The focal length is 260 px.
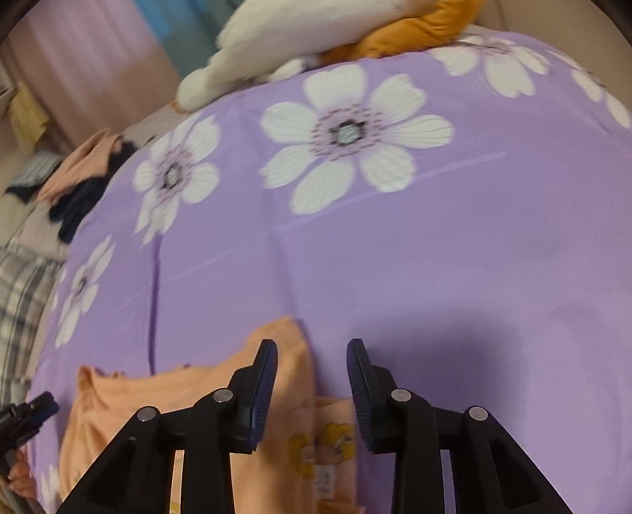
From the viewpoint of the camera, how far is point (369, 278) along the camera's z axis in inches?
6.85

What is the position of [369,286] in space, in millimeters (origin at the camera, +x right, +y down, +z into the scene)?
(35, 19, 170)

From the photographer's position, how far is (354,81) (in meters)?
0.306

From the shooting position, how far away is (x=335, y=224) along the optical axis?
21.5 centimetres

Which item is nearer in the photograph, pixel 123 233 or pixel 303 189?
pixel 303 189

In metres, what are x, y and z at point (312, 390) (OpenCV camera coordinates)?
(-0.002, 0.074, 0.133)

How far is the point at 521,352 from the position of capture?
0.352 feet

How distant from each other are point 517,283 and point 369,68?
338 millimetres

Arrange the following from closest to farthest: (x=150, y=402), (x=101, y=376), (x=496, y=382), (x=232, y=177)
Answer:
(x=496, y=382)
(x=150, y=402)
(x=101, y=376)
(x=232, y=177)

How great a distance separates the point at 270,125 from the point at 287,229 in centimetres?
19.4

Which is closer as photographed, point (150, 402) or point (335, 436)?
point (335, 436)

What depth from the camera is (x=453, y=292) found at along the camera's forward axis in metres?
0.146

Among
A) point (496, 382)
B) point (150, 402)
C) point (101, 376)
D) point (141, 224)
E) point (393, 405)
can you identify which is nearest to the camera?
point (393, 405)

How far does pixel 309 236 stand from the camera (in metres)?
0.216

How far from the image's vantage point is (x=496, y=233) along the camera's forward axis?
0.516 feet

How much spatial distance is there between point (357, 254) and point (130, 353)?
251mm

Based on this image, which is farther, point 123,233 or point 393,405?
point 123,233

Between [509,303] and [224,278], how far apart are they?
222mm

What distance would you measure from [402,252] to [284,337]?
0.099 m

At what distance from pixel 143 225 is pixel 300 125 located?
312 millimetres

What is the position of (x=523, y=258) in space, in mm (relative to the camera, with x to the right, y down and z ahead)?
(142, -2, 138)

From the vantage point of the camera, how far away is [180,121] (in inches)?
23.19

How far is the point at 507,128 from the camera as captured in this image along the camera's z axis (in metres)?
0.212
